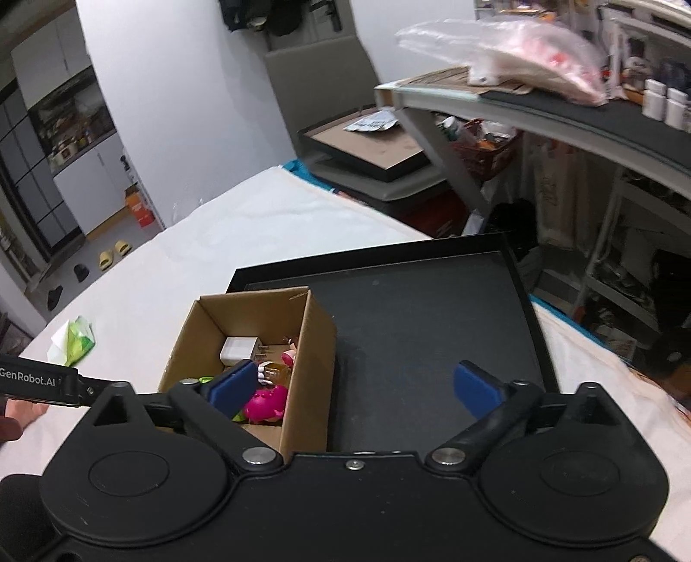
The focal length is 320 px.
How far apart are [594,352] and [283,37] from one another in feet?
5.643

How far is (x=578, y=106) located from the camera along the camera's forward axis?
266 millimetres

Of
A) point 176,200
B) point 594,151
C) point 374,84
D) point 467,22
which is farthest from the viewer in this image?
point 176,200

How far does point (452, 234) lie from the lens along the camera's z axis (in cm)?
89.4

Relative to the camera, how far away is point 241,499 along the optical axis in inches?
1.70

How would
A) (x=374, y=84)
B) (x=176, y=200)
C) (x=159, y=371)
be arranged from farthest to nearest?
(x=176, y=200) > (x=374, y=84) > (x=159, y=371)

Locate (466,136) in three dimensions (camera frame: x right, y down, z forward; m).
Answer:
(0.227, -0.301, 0.582)

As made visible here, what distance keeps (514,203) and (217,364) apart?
0.817 meters

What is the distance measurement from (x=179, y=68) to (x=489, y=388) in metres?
1.780

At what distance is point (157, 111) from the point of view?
120.7 cm

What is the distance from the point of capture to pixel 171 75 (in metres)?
1.150

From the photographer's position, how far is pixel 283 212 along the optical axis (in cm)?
64.2

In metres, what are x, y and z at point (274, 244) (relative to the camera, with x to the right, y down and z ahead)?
(-0.147, -0.072, 0.568)

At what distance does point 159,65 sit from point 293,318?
5.229 feet

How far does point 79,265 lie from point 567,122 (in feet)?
8.826

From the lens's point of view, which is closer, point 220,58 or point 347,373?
point 347,373

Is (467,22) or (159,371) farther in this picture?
(159,371)

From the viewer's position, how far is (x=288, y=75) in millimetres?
809

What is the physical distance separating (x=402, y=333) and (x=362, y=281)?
0.105 meters

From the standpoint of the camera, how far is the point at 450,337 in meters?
0.358

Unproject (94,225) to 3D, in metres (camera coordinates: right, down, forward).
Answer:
(-2.287, -0.517, 2.107)

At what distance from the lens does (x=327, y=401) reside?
0.300m

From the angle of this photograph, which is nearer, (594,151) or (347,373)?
(594,151)
